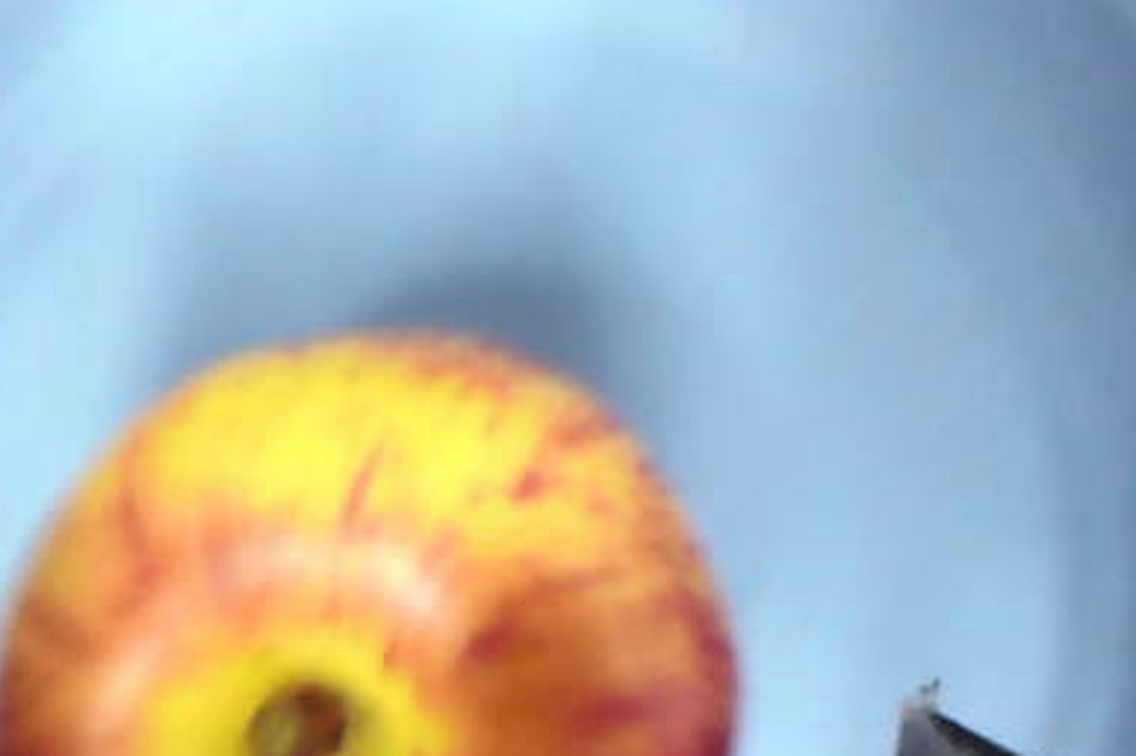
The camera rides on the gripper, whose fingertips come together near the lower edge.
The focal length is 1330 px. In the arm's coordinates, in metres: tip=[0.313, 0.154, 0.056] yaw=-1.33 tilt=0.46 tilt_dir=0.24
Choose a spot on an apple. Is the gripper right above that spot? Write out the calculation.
Apple: at (361, 710)
Spot straight below the gripper: (452, 740)
Gap right in the image: about -0.007 m
Gap up in the image: about 0.005 m
Image right, in the arm's axes = (cos(yaw), sin(yaw)) = (cos(-1.33), sin(-1.33)) = (0.238, -0.971)
Image up, in the arm's axes = (-sin(yaw), cos(yaw)) = (0.971, 0.238)
Move = gap right * image right + gap up * image up = -0.007 * (0.238, -0.971) + 0.005 * (0.971, 0.238) = (0.003, 0.008) m
Target = tip + move = (0.313, 0.154) + (0.003, 0.008) = (0.316, 0.162) m
Distance to move = sqrt(0.003^2 + 0.008^2) = 0.009 m
Lined up (within 0.02 m)? 0.009 < 0.02, so yes
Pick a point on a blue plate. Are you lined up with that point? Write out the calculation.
Blue plate: at (904, 163)
Spot straight below the gripper: (452, 740)
Gap right in the image: about 0.059 m
Gap up in the image: about 0.072 m
Image right, in the arm's axes = (cos(yaw), sin(yaw)) = (cos(-1.33), sin(-1.33)) = (0.238, -0.971)
Image up, in the arm's axes = (-sin(yaw), cos(yaw)) = (0.971, 0.238)
Move = gap right * image right + gap up * image up = 0.059 * (0.238, -0.971) + 0.072 * (0.971, 0.238) = (0.084, -0.040) m
Target = tip + move = (0.313, 0.154) + (0.084, -0.040) = (0.397, 0.114) m
Distance to move = sqrt(0.084^2 + (-0.040)^2) = 0.093 m
Lined up (within 0.02 m)? 0.093 >= 0.02, so no
